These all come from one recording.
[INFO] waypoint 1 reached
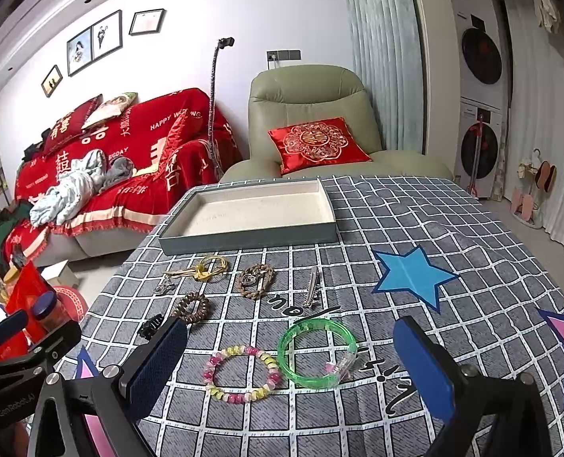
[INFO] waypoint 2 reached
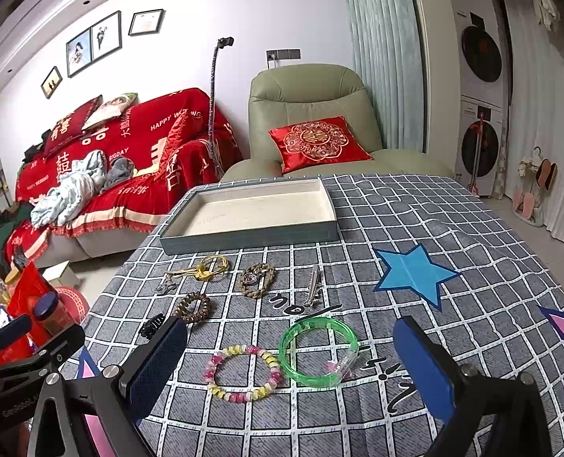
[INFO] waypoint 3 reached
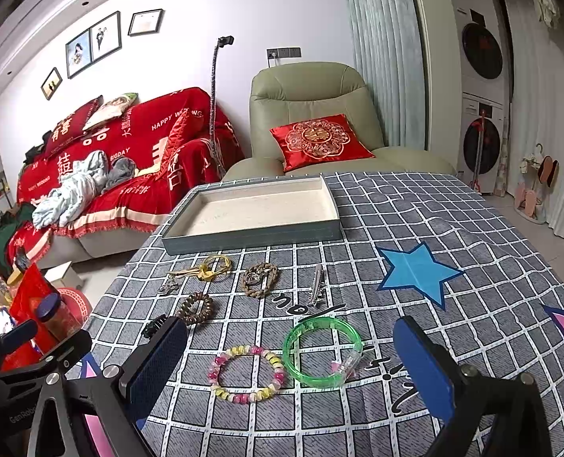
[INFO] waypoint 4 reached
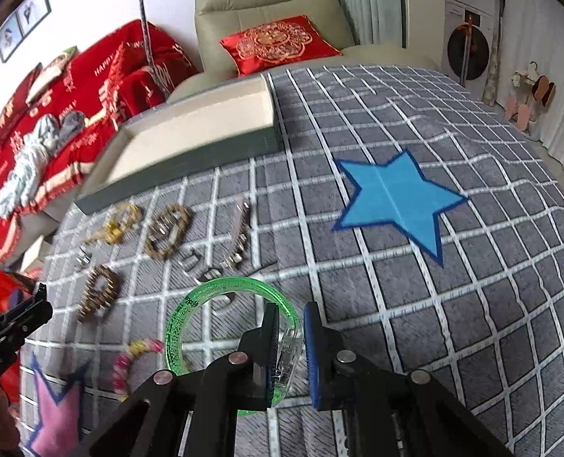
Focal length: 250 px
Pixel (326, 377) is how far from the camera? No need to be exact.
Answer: 0.06 m
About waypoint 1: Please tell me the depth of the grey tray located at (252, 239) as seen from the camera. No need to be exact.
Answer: 0.37 m
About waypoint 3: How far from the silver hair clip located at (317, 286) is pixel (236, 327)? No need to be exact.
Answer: 0.11 m
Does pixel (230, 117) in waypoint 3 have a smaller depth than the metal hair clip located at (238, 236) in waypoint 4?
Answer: Nope
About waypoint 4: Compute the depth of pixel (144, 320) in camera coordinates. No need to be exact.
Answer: 0.16 m
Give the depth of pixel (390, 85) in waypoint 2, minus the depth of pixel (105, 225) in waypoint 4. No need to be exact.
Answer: 0.92 m
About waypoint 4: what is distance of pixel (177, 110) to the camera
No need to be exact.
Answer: 0.38 m
